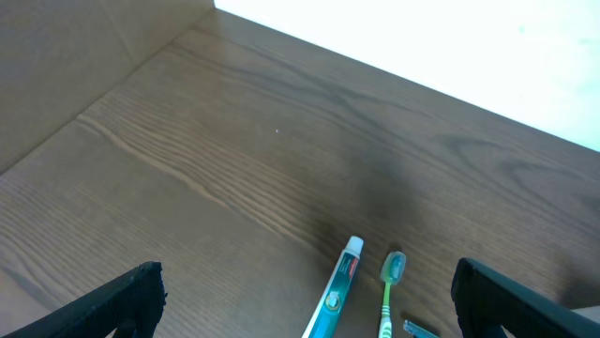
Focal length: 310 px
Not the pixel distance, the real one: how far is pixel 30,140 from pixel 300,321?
Roughly 44.8 cm.
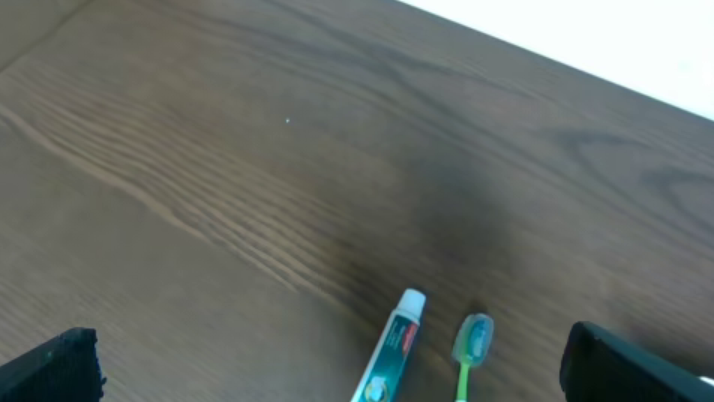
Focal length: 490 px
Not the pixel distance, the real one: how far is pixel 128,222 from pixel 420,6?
Roughly 38.5 cm.
